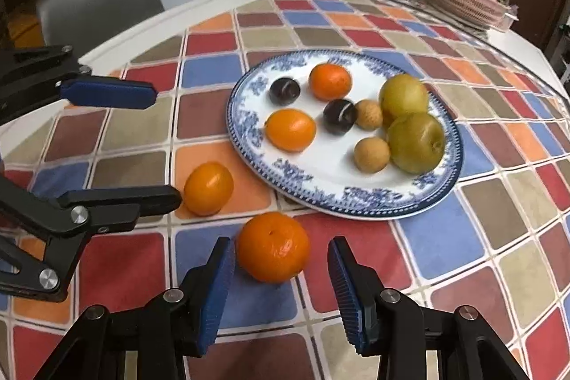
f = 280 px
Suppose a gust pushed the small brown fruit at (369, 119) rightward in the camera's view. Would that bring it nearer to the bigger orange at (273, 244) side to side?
no
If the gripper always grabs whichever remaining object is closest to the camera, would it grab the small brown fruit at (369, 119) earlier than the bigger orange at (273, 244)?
no
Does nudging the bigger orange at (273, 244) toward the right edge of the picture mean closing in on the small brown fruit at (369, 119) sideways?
yes
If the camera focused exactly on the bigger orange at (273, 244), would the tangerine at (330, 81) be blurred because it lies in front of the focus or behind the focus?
behind the focus
